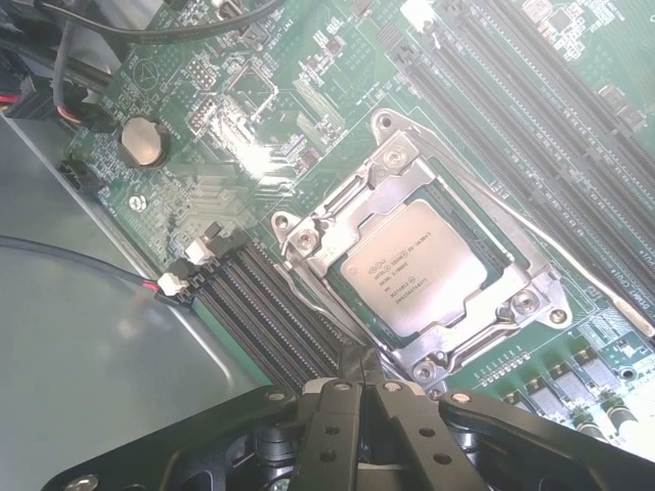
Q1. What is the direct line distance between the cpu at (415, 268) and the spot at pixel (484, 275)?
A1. 2.4 cm.

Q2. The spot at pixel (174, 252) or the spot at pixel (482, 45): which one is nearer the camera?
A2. The spot at pixel (482, 45).

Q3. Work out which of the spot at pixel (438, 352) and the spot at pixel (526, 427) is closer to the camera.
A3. The spot at pixel (526, 427).

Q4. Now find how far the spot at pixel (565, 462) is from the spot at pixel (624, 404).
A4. 9.5 cm.

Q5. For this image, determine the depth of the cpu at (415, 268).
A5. 14.7 cm.

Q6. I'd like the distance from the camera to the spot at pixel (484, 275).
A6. 14.2 cm.

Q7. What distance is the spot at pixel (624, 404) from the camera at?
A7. 14.5 cm.

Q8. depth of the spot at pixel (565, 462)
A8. 7.6 cm.

